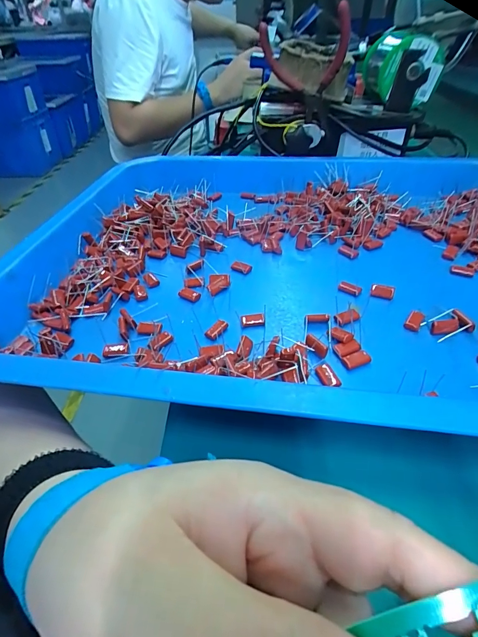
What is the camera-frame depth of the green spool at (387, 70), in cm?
44.1
